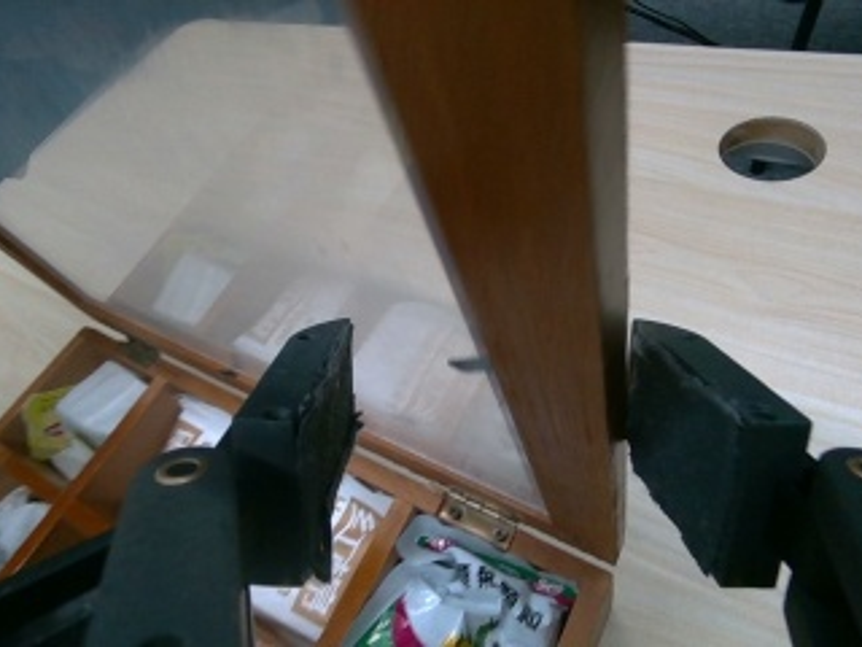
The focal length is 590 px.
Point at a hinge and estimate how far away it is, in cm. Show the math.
Pixel: (464, 513)
Endpoints: (442, 501), (512, 536)
Apparent size = sqrt((512 - 442)^2 + (536 - 501)^2) = 78 px
Actual size: about 2.4 cm
Distance = focal length * actual size / apparent size = 590 * 2.4 / 78 = 18.2 cm
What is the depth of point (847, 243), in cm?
26.1
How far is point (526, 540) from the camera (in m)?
0.174
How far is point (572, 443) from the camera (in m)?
0.092
